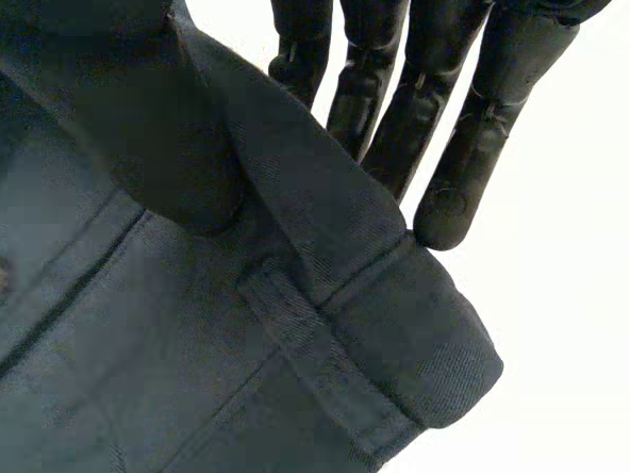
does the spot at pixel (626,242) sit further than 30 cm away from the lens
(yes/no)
Yes
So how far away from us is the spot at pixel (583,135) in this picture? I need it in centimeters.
59.1
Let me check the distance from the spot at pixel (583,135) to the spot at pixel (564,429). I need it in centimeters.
40.1
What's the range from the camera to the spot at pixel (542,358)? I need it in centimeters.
50.5
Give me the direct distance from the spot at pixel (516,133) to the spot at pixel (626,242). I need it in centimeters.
23.0
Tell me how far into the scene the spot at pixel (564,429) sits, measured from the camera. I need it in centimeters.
41.3
